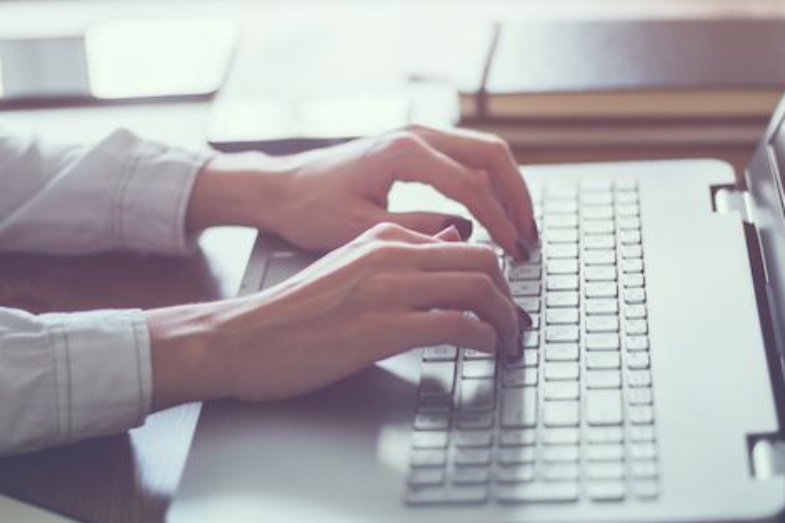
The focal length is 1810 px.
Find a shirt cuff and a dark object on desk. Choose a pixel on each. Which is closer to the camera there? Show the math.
Shirt cuff: at (100, 372), depth ~ 96.6 cm
Dark object on desk: at (634, 69), depth ~ 122.2 cm
Compare the depths: 96.6 < 122.2
Closer to the camera: shirt cuff
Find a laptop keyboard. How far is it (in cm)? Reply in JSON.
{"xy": [555, 375], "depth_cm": 96.7}
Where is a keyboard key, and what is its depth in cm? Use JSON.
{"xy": [537, 492], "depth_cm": 88.6}
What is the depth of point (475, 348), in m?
0.974
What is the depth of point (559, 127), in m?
1.219
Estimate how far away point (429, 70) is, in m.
1.291
